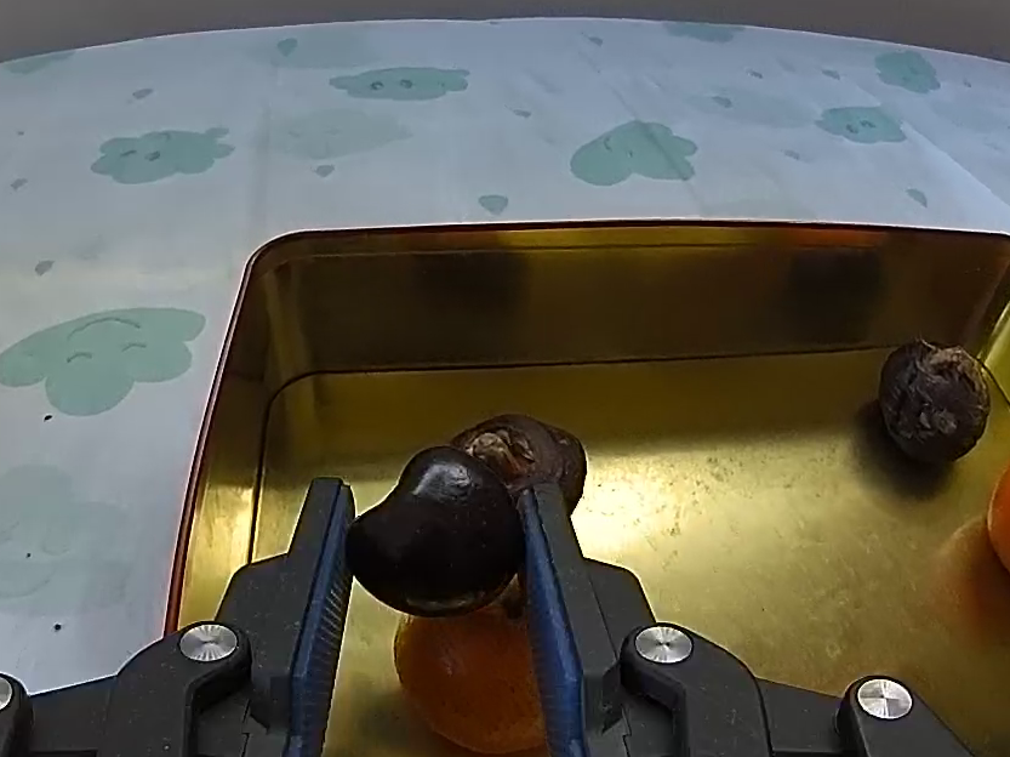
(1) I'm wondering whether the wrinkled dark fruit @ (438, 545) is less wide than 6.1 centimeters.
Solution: Yes.
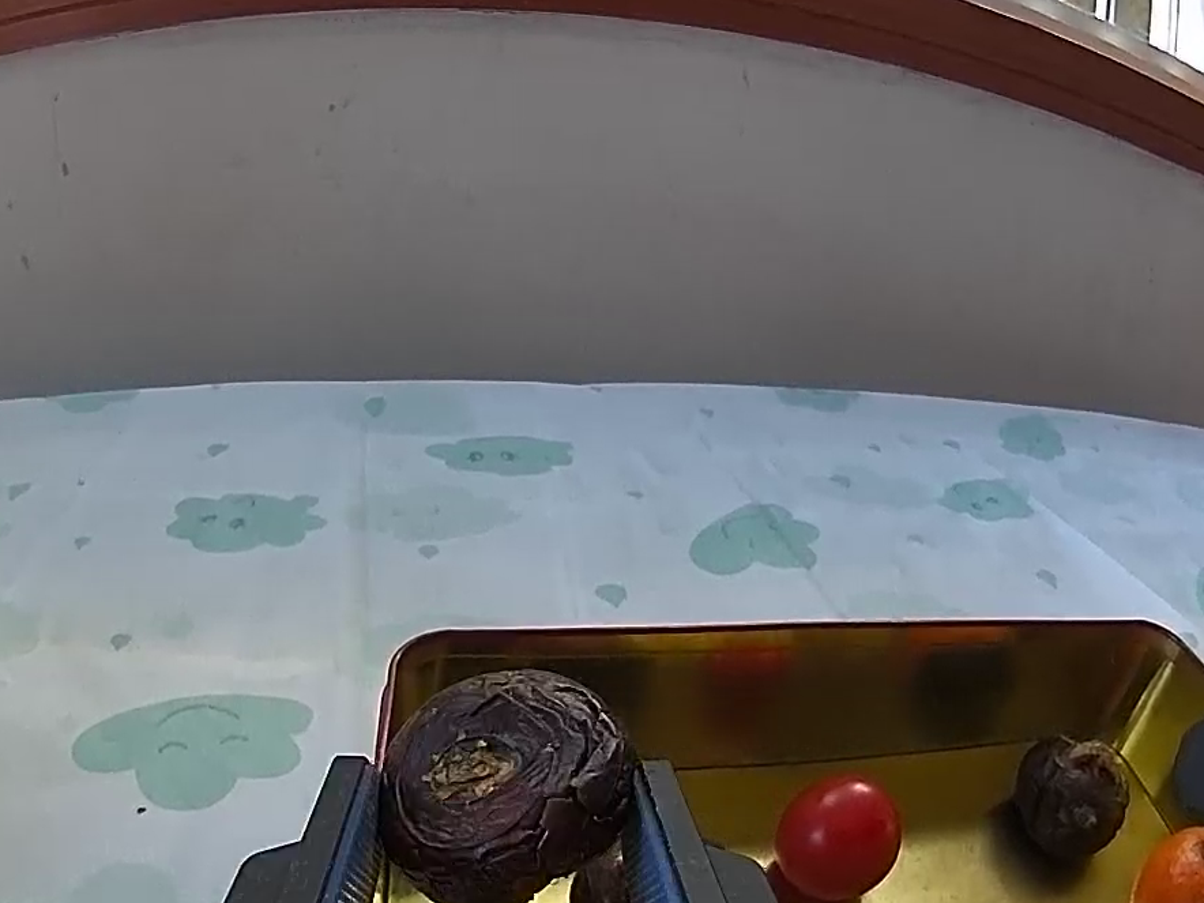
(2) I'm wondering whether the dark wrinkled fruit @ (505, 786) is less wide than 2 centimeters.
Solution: No.
